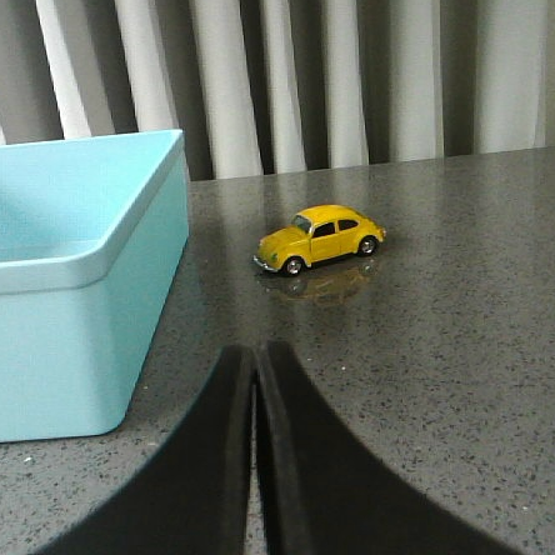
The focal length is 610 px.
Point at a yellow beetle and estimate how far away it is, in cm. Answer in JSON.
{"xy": [321, 233], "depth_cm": 49.0}
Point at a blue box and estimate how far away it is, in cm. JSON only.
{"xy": [51, 311], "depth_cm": 29.0}
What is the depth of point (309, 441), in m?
0.078
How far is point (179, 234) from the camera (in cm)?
54.5
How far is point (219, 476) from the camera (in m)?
0.071
